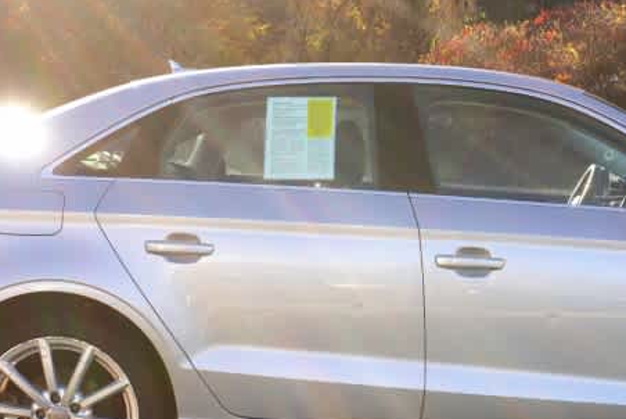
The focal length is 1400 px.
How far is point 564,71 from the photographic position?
1470 inches

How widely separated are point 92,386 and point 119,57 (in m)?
43.6

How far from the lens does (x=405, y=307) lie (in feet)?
16.5

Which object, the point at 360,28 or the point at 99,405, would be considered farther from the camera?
the point at 360,28

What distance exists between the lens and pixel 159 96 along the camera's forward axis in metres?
5.44

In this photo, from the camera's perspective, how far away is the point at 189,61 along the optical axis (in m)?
48.7

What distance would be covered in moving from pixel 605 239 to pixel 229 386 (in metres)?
1.47

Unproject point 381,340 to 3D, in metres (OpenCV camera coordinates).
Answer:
(0.25, 0.47, 5.05)

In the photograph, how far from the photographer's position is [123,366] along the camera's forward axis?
5219 mm

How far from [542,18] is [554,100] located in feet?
112

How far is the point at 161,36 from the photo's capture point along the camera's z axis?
157ft

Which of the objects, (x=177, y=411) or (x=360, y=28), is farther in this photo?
(x=360, y=28)

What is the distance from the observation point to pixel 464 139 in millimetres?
5310

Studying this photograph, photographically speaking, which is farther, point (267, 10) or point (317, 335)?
point (267, 10)

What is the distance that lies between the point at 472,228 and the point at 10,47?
48038 mm

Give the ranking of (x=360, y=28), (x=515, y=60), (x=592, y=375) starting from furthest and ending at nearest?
(x=360, y=28) → (x=515, y=60) → (x=592, y=375)

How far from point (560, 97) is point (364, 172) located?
0.80 metres

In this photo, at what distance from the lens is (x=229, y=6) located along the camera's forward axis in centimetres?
4851

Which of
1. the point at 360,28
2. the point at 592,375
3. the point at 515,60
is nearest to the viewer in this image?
the point at 592,375

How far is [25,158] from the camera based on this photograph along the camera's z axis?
5411 mm

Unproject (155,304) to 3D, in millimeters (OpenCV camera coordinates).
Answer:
(-568, 346, 5177)

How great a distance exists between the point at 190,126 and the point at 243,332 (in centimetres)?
82

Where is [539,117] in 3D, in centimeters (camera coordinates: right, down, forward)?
(86, -35, 532)
